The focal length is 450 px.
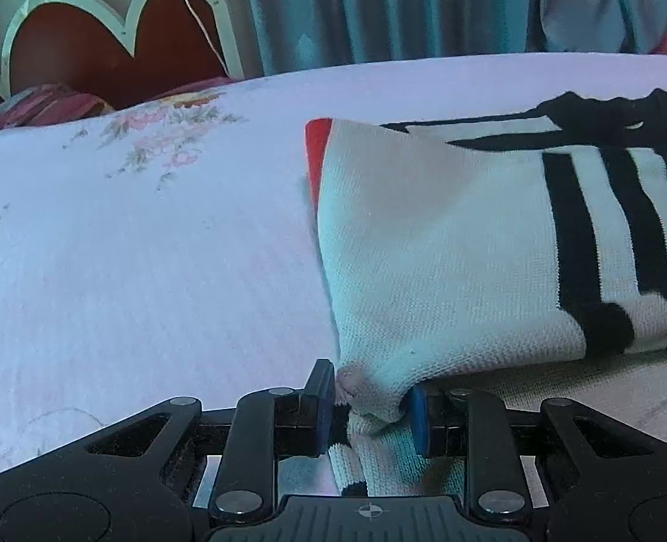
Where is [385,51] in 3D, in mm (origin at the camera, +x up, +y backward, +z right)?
(723, -1342, 160)

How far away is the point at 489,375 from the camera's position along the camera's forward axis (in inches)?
5.60

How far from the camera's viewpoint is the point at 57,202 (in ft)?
1.070

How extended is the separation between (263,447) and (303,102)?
35.7cm

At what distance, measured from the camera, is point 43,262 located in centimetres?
26.6

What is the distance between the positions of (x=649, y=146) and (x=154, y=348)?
1.069 ft

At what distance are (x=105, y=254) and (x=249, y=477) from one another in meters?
0.236

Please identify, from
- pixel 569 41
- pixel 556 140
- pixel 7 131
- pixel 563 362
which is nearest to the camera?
pixel 563 362

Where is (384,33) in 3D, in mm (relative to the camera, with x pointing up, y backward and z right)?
(774, -1307, 155)

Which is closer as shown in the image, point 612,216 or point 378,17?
point 612,216

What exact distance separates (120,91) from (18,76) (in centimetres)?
53.2

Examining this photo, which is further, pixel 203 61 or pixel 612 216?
pixel 203 61

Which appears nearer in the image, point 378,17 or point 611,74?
point 611,74

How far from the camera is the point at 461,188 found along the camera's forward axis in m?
0.216

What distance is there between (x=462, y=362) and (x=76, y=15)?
1.799 m

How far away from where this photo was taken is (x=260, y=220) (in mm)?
257

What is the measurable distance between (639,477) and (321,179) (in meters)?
0.198

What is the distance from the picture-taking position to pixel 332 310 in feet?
0.632

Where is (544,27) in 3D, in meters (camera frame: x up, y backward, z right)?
(0.780, -1.160, 0.660)

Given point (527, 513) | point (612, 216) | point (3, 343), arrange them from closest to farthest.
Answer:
point (527, 513), point (612, 216), point (3, 343)

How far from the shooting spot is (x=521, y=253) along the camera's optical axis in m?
0.177

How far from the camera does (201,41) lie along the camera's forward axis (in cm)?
135.5

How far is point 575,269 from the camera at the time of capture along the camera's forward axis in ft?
0.534
